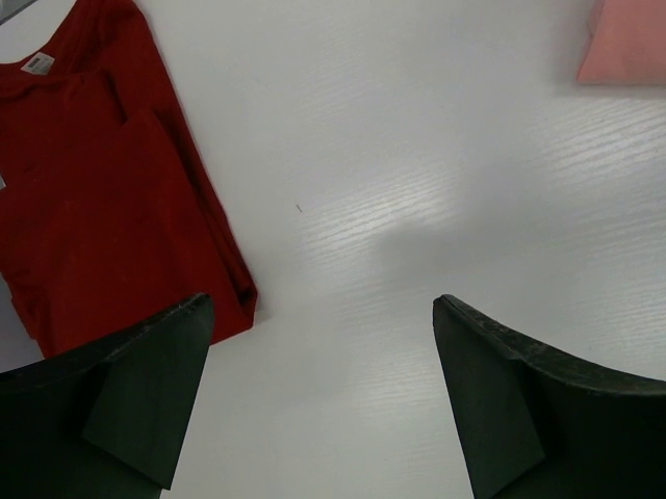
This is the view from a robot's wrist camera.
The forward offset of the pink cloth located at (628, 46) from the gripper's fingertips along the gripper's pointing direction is 13.4 centimetres.
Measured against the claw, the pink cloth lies right.
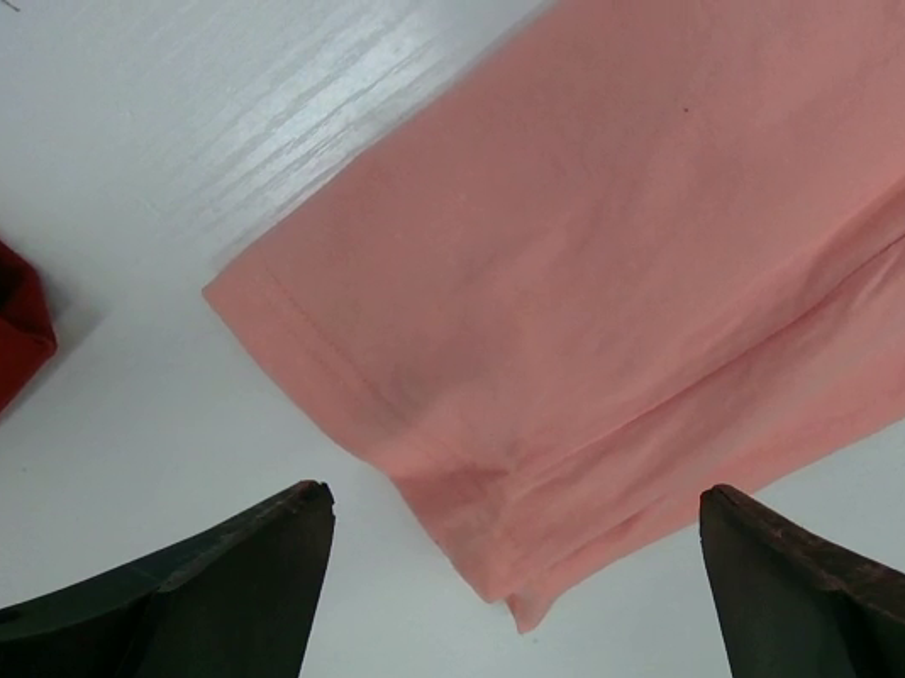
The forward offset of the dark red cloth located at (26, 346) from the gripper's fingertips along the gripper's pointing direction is 6.1 centimetres.
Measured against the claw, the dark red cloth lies left.
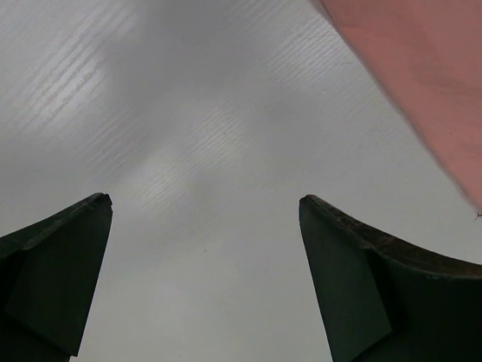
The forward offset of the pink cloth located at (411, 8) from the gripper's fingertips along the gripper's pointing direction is 13.6 centimetres.
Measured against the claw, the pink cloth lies right.
